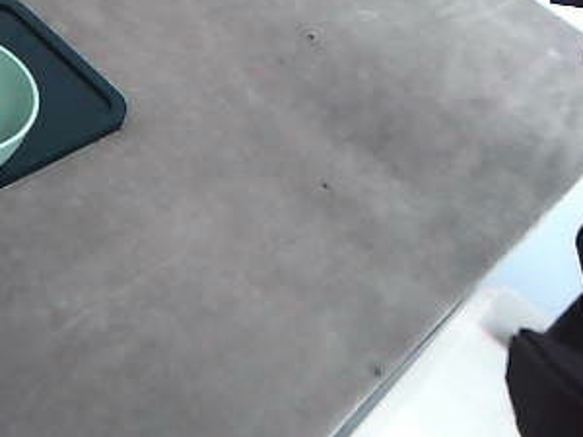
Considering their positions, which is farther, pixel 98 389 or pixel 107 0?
pixel 107 0

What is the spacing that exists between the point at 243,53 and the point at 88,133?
198 mm

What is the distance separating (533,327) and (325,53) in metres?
0.305

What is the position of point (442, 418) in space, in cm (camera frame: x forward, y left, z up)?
(58.2, -9.3, -12.4)

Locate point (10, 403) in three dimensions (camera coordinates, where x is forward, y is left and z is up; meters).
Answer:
(0.466, 0.149, -0.099)

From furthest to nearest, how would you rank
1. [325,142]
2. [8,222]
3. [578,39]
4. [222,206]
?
[578,39], [325,142], [222,206], [8,222]

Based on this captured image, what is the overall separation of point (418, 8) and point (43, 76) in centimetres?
45.6

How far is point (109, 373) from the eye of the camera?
503mm

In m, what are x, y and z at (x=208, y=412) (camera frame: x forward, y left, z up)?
(0.514, 0.048, -0.111)

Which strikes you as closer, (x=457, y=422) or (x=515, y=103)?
(x=457, y=422)

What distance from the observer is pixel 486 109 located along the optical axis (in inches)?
33.74

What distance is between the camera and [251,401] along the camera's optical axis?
20.94 inches

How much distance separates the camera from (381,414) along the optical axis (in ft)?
1.856

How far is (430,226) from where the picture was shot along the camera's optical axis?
0.707 metres

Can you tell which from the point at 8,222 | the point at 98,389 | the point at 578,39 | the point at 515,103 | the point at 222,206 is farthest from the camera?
the point at 578,39

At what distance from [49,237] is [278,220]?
172mm

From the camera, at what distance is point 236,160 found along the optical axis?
0.668 metres

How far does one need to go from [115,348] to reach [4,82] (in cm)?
19.5

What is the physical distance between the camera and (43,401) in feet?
1.559

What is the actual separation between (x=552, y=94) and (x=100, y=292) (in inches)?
22.50

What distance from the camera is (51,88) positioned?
2.083 feet

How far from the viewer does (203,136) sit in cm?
67.0

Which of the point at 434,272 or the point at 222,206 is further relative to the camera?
the point at 434,272
